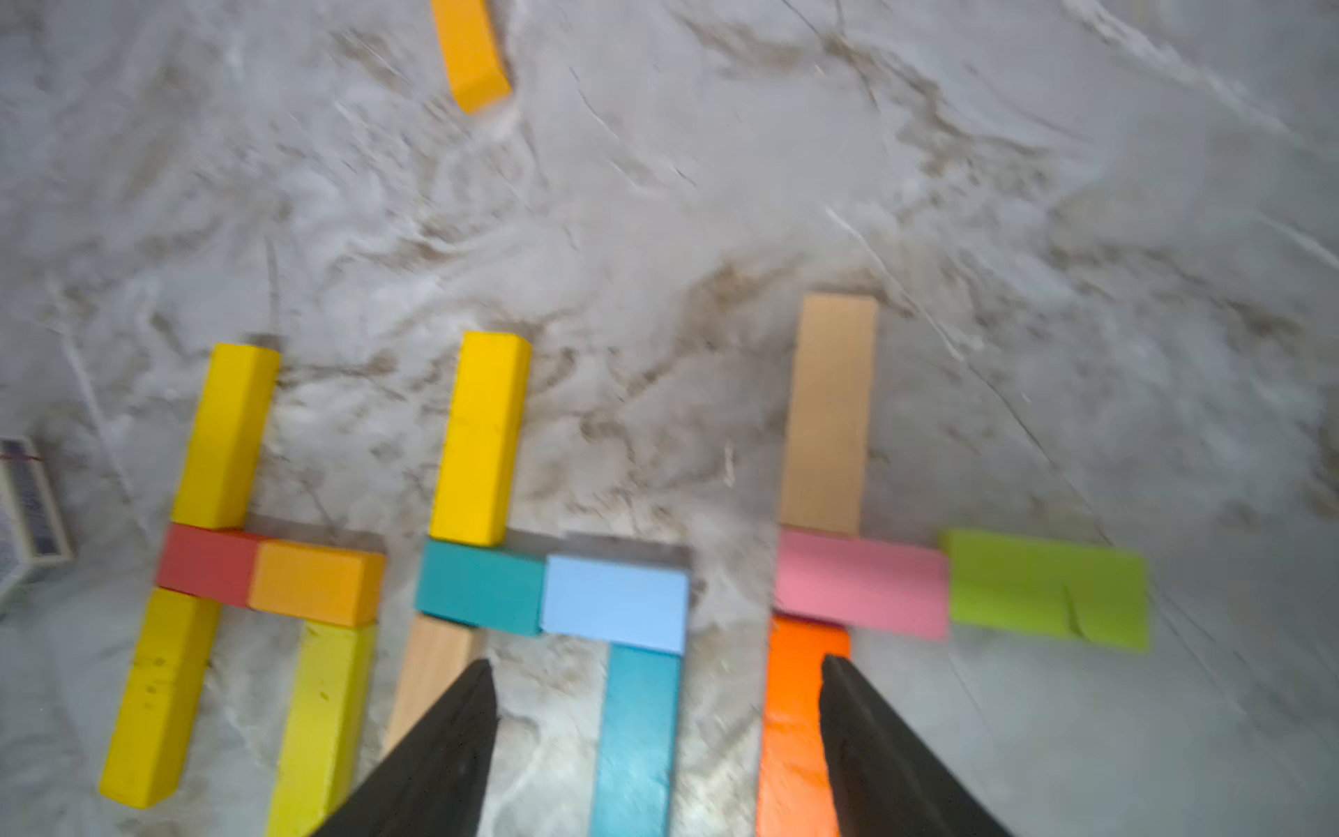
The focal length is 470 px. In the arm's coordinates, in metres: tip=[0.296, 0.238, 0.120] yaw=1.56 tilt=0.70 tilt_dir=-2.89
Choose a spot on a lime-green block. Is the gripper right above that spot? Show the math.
Lime-green block: pixel (1071, 591)
Spot straight below the gripper: (717, 601)
Offset right in the image ≈ 0.123 m
Offset up in the image ≈ 0.009 m
Image right, in the arm's axes = (cos(yaw), sin(yaw)) = (cos(1.56), sin(1.56)) = (0.011, 1.000)
Image up, in the arm's axes = (-sin(yaw), cos(yaw)) = (-1.000, 0.011)
Move = offset right · image right + offset up · image up = 0.123 · (0.011, 1.000) + 0.009 · (-1.000, 0.011) = (-0.008, 0.123) m
New position = tip + move = (0.296, 0.238) + (-0.008, 0.123) = (0.288, 0.361) m
Distance to move = √((-0.008)² + 0.123²) = 0.123 m
Lined up (within 0.02 m)? 0.123 ≥ 0.02, so no
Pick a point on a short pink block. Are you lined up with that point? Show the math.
Short pink block: pixel (876, 585)
Spot straight below the gripper: (717, 601)
Offset right in the image ≈ 0.060 m
Offset up in the image ≈ 0.010 m
Image right, in the arm's axes = (cos(yaw), sin(yaw)) = (cos(1.56), sin(1.56)) = (0.011, 1.000)
Image up, in the arm's axes = (-sin(yaw), cos(yaw)) = (-1.000, 0.011)
Move = offset right · image right + offset up · image up = 0.060 · (0.011, 1.000) + 0.010 · (-1.000, 0.011) = (-0.009, 0.060) m
New position = tip + move = (0.296, 0.238) + (-0.009, 0.060) = (0.287, 0.298) m
Distance to move = √((-0.009)² + 0.060²) = 0.061 m
Lined up (within 0.02 m)? 0.061 ≥ 0.02, so no
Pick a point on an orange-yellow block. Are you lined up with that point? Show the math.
Orange-yellow block: pixel (309, 582)
Spot straight below the gripper: (717, 601)
Offset right in the image ≈ -0.188 m
Offset up in the image ≈ 0.004 m
Image right, in the arm's axes = (cos(yaw), sin(yaw)) = (cos(1.56), sin(1.56)) = (0.011, 1.000)
Image up, in the arm's axes = (-sin(yaw), cos(yaw)) = (-1.000, 0.011)
Move = offset right · image right + offset up · image up = -0.188 · (0.011, 1.000) + 0.004 · (-1.000, 0.011) = (-0.006, -0.188) m
New position = tip + move = (0.296, 0.238) + (-0.006, -0.188) = (0.290, 0.050) m
Distance to move = √((-0.006)² + (-0.188)²) = 0.188 m
Lined up (within 0.02 m)? 0.188 ≥ 0.02, so no
